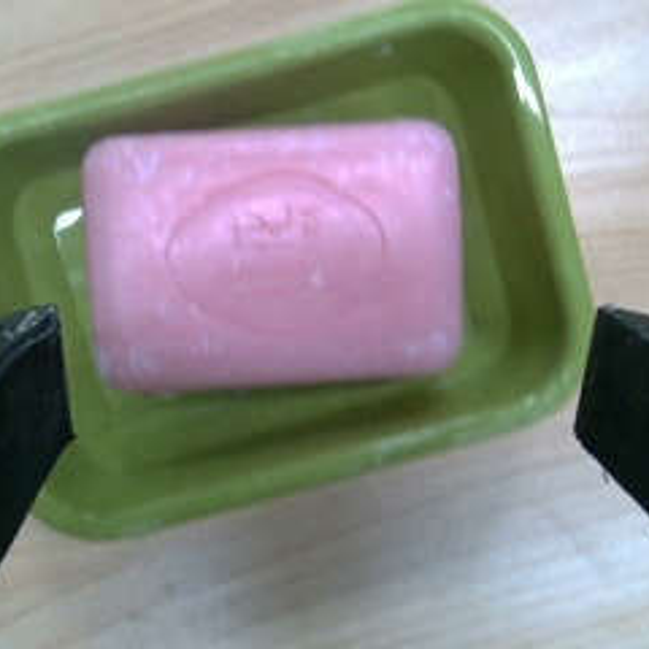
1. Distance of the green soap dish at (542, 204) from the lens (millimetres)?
Estimated at 121 mm.
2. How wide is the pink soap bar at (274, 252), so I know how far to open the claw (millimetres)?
I'd put it at 50 mm.
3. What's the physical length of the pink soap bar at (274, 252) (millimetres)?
Probably 73 mm.
